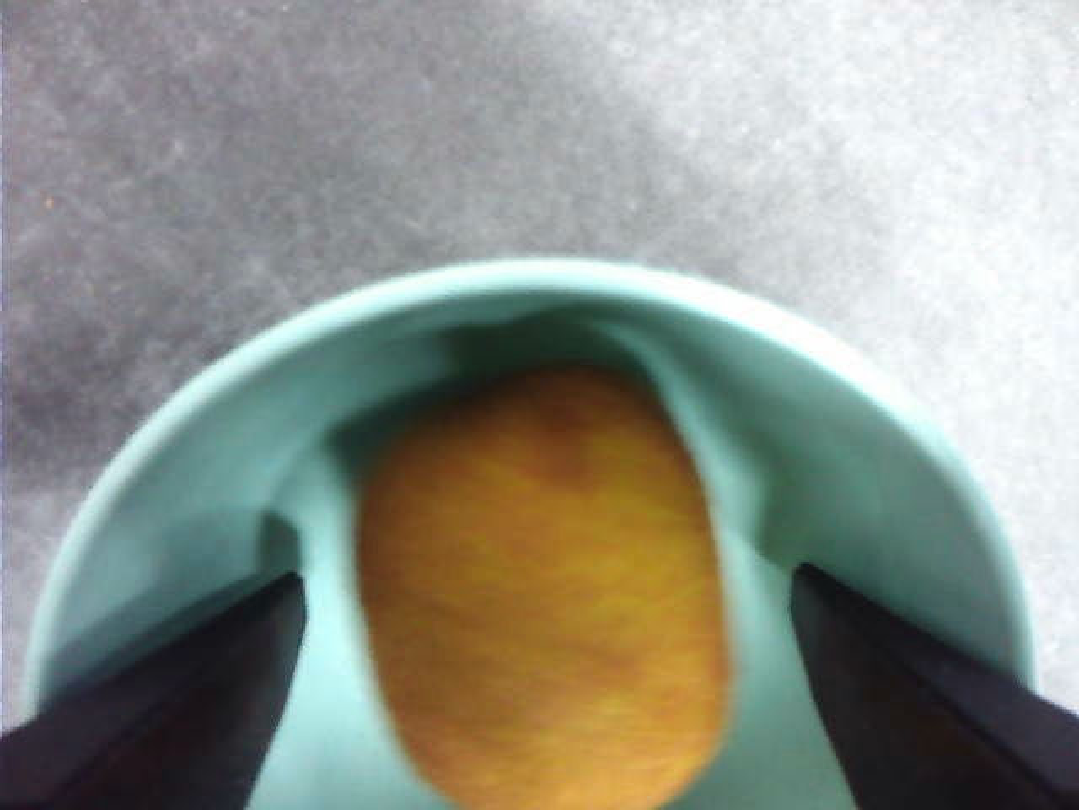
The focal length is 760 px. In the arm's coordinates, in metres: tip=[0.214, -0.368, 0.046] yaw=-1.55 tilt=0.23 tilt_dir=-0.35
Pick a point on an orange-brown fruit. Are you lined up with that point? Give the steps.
Orange-brown fruit: pixel (542, 577)
Going straight down, the gripper lands at: (558, 590)
Offset right in the picture ≈ -0.004 m
Offset up in the picture ≈ 0.011 m
Picture right, in the arm's axes = (cos(yaw), sin(yaw)) = (cos(-1.55), sin(-1.55)) = (0.021, -1.000)
Picture up, in the arm's axes = (-sin(yaw), cos(yaw)) = (1.000, 0.021)
Move = offset right · picture right + offset up · picture up = -0.004 · (0.021, -1.000) + 0.011 · (1.000, 0.021) = (0.011, 0.004) m
Target = tip + move = (0.214, -0.368) + (0.011, 0.004) = (0.225, -0.364) m
Length of the move = √(0.011² + 0.004²) = 0.012 m
Lined up (within 0.02 m)? 0.012 < 0.02, so yes
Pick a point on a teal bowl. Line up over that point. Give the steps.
Teal bowl: pixel (826, 471)
Going straight down, the gripper lands at: (558, 590)
Offset right in the picture ≈ 0.035 m
Offset up in the picture ≈ 0.023 m
Picture right, in the arm's axes = (cos(yaw), sin(yaw)) = (cos(-1.55), sin(-1.55)) = (0.021, -1.000)
Picture up, in the arm's axes = (-sin(yaw), cos(yaw)) = (1.000, 0.021)
Move = offset right · picture right + offset up · picture up = 0.035 · (0.021, -1.000) + 0.023 · (1.000, 0.021) = (0.024, -0.035) m
Target = tip + move = (0.214, -0.368) + (0.024, -0.035) = (0.238, -0.403) m
Length of the move = √(0.024² + (-0.035)²) = 0.042 m
Lined up before the move (within 0.02 m)? 0.042 ≥ 0.02, so no
